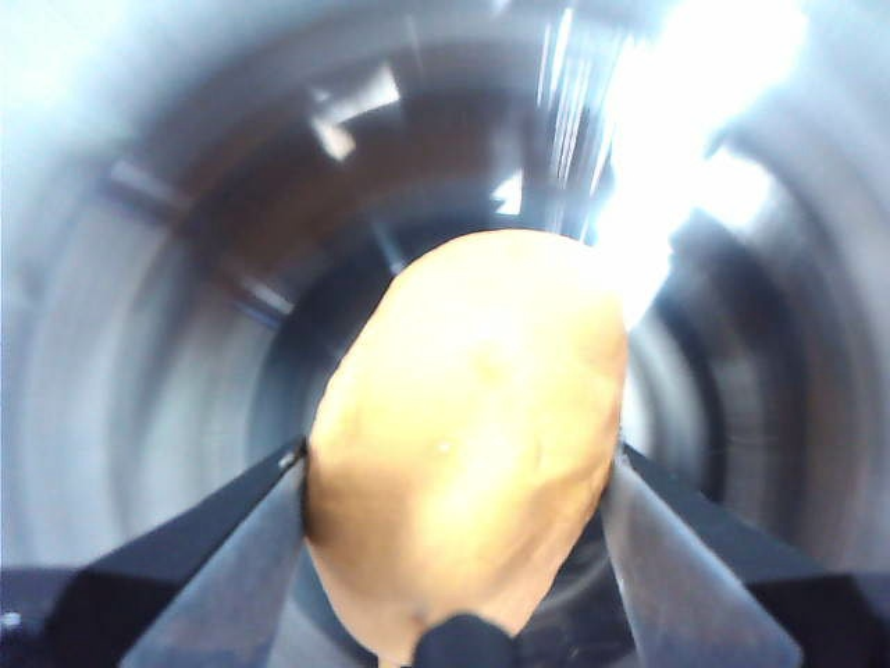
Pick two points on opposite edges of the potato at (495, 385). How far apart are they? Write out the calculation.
Real span ≈ 8.5 cm
Edge pixels: (352, 633), (579, 243)
Apparent span = √((579 − 352)² + (633 − 243)²) = 451 px
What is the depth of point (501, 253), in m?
0.12
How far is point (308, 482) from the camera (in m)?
0.12
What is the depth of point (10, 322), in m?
0.16
